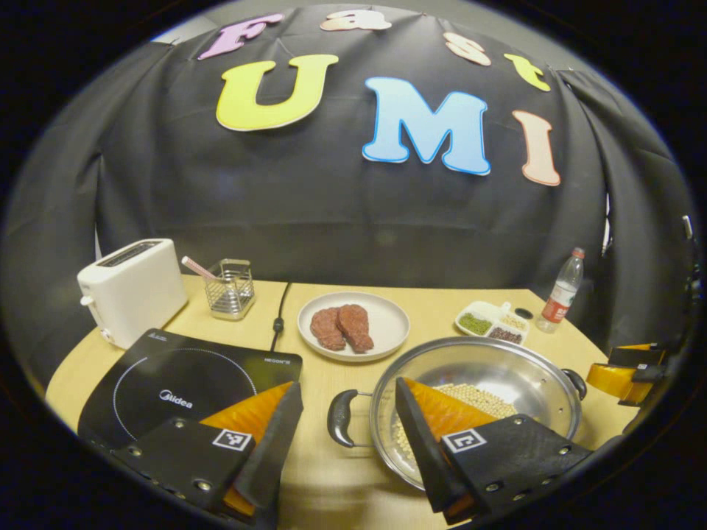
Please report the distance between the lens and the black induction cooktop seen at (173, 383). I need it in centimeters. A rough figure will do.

The depth is 19 centimeters.

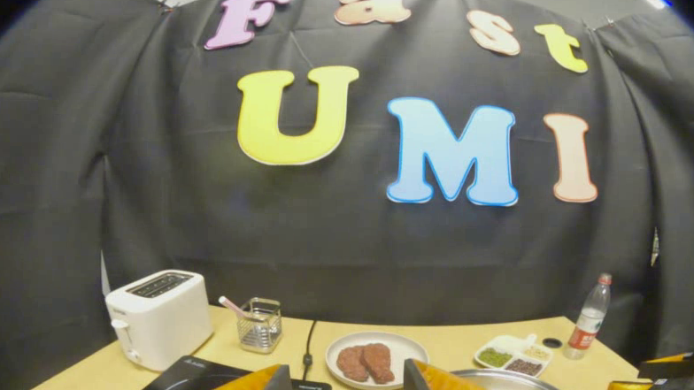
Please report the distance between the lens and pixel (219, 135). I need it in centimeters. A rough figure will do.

The depth is 75 centimeters.

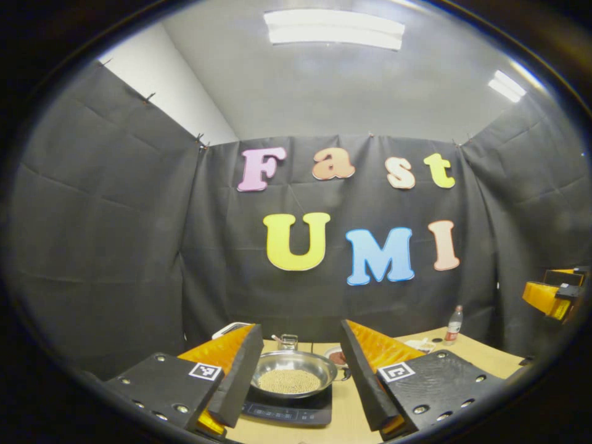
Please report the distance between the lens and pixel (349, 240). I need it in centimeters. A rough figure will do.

The depth is 98 centimeters.

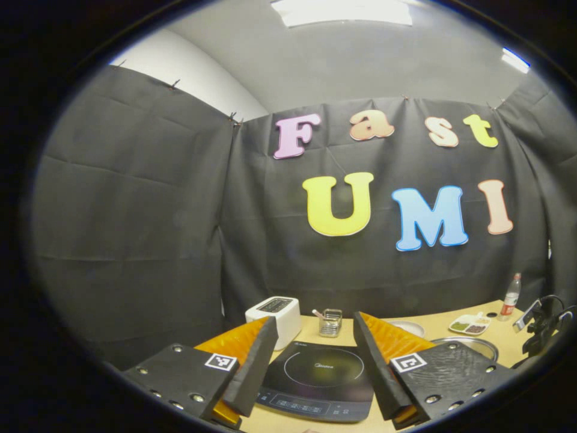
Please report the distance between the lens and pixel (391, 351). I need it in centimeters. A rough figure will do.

The depth is 7 centimeters.

